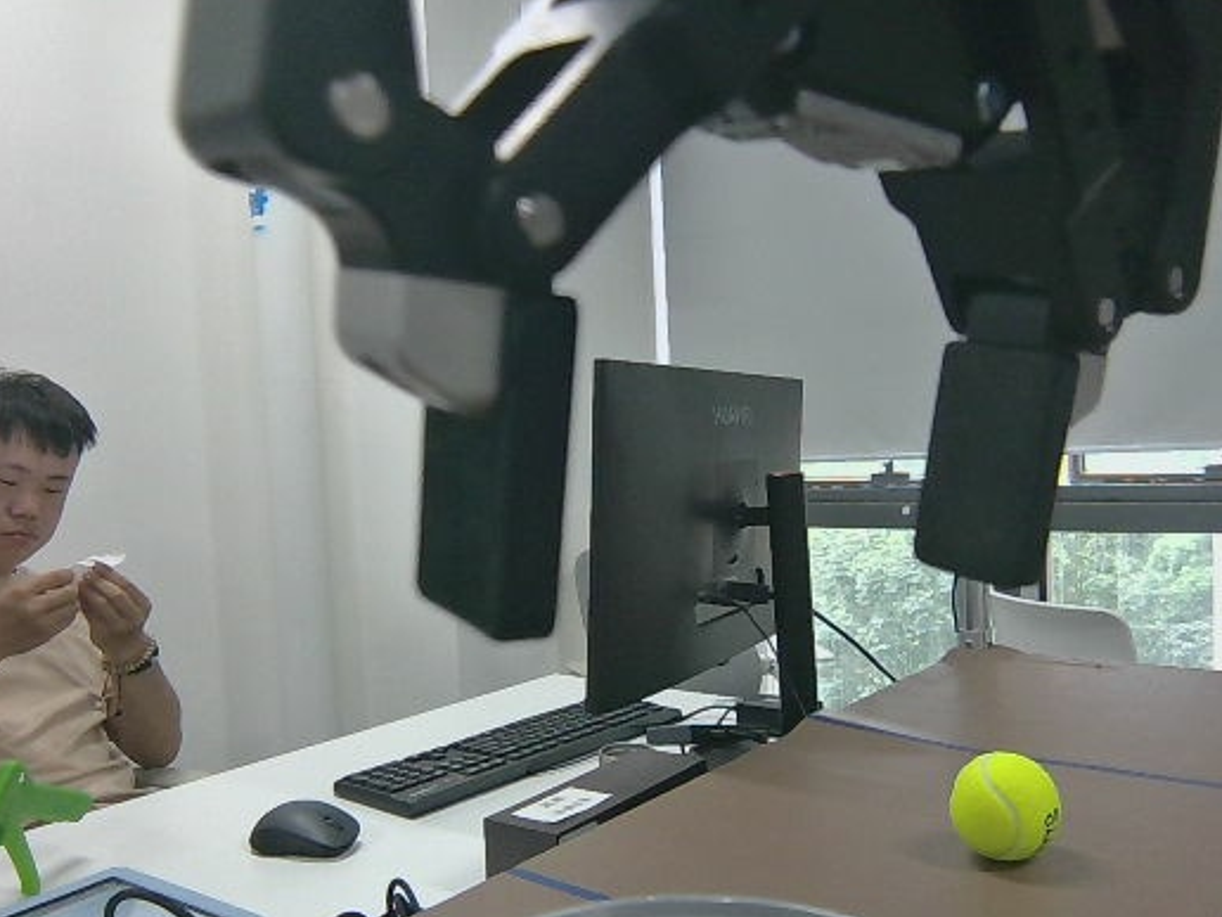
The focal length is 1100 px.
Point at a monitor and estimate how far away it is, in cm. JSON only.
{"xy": [699, 529], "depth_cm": 112.5}
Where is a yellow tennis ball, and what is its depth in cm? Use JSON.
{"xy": [1005, 799], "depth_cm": 68.1}
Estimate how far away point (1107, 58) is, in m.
0.168
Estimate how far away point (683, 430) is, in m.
1.078
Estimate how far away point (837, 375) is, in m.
2.814
